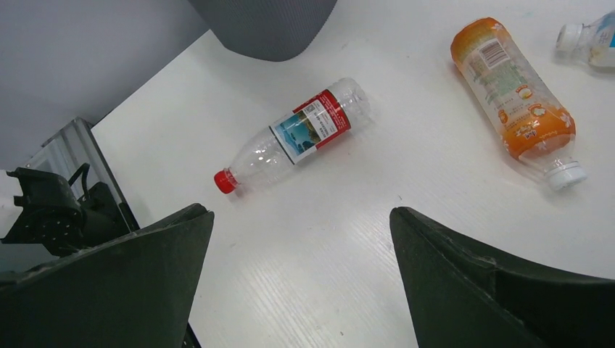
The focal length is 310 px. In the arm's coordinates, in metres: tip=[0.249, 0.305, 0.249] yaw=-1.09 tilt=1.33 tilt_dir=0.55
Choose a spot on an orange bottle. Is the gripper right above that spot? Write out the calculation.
Orange bottle: at (532, 122)
Where the gripper would land: (361, 275)
Offset right in the picture ~ 0.191 m
Offset up in the picture ~ 0.134 m
Picture right, in the arm's axes = (cos(yaw), sin(yaw)) = (cos(-1.09), sin(-1.09)) = (0.462, -0.887)
Picture up, in the arm's axes = (-sin(yaw), cos(yaw)) = (0.887, 0.462)
Move = offset right * picture right + offset up * picture up = 0.191 * (0.462, -0.887) + 0.134 * (0.887, 0.462) = (0.207, -0.108) m
Target = tip + move = (0.249, 0.305) + (0.207, -0.108) = (0.456, 0.197) m
Distance to move = sqrt(0.207**2 + (-0.108)**2) = 0.233 m
Lined up (within 0.02 m)? 0.233 >= 0.02, so no
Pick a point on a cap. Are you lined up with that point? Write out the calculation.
Cap: at (566, 175)
Where the gripper would land: (361, 275)
Offset right in the picture ~ 0.211 m
Offset up in the picture ~ 0.080 m
Picture right, in the arm's axes = (cos(yaw), sin(yaw)) = (cos(-1.09), sin(-1.09)) = (0.462, -0.887)
Picture up, in the arm's axes = (-sin(yaw), cos(yaw)) = (0.887, 0.462)
Move = offset right * picture right + offset up * picture up = 0.211 * (0.462, -0.887) + 0.080 * (0.887, 0.462) = (0.168, -0.150) m
Target = tip + move = (0.249, 0.305) + (0.168, -0.150) = (0.417, 0.155) m
Distance to move = sqrt(0.168**2 + (-0.150)**2) = 0.225 m
Lined up (within 0.02 m)? 0.225 >= 0.02, so no
